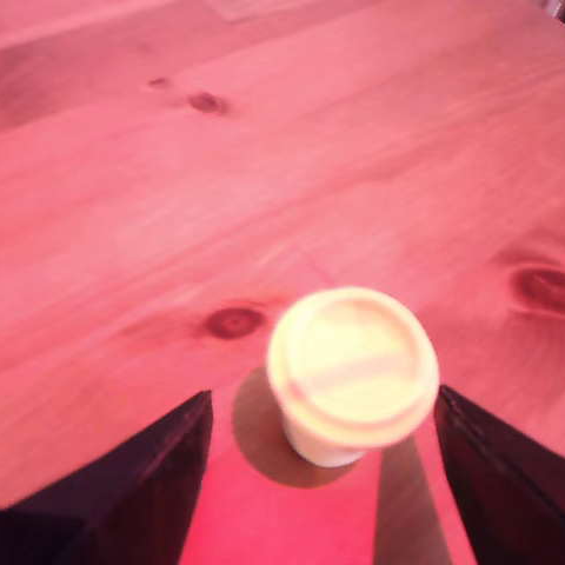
The estimated width of the pale cream capsule at pixel (352, 364) is 34 millimeters.
The distance between the lens and the pale cream capsule at pixel (352, 364) is 108 millimeters.
